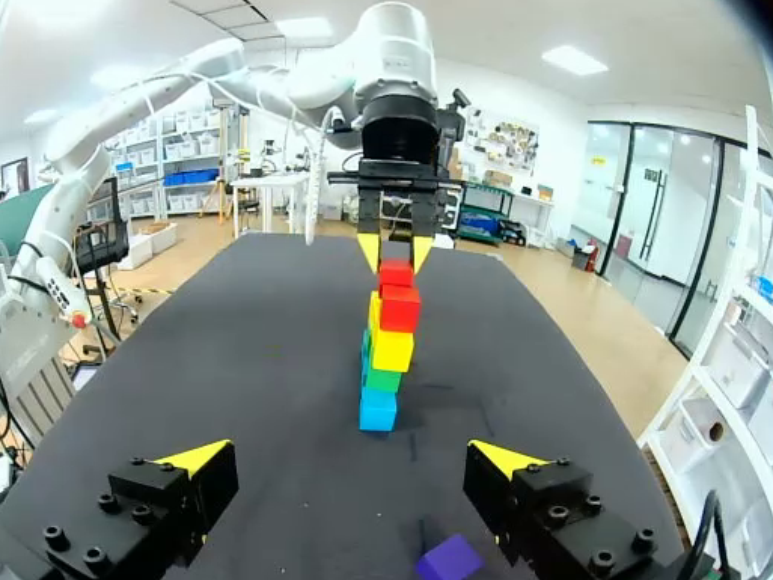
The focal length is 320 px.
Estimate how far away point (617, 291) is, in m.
3.193
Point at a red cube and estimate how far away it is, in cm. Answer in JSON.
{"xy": [398, 300], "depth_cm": 25.3}
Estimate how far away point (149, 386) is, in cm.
29.6
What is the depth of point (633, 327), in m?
2.363
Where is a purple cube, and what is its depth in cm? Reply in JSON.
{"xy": [451, 562], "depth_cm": 15.6}
